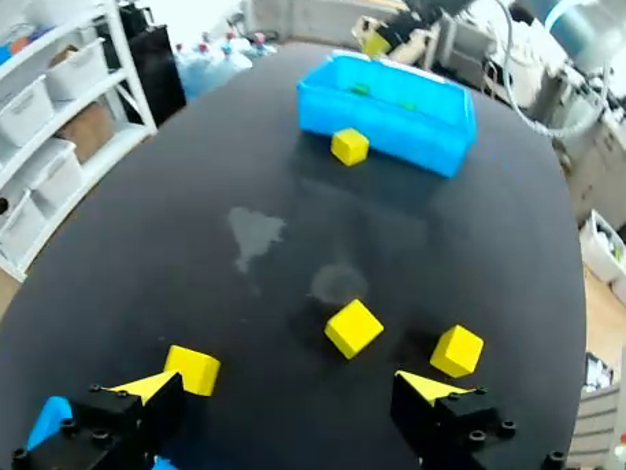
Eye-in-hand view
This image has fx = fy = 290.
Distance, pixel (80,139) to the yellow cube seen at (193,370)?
161.1 centimetres
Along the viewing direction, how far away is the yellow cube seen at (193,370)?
17.4 centimetres
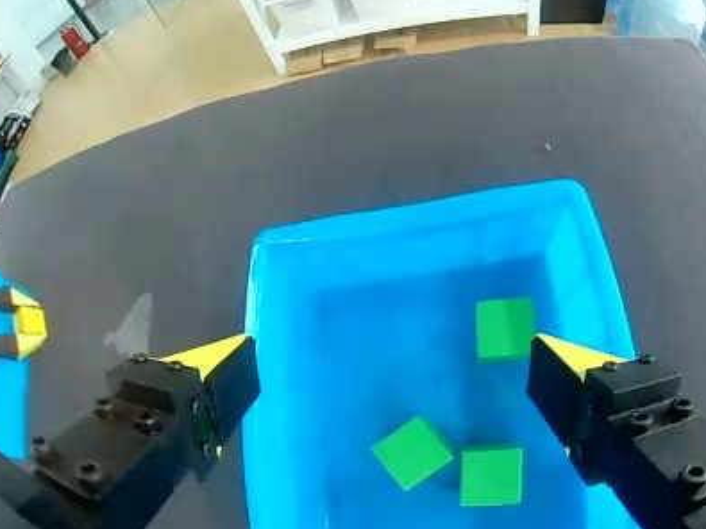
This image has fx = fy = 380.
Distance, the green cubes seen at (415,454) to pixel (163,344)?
22.0 centimetres
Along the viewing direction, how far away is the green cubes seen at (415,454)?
16.4 centimetres
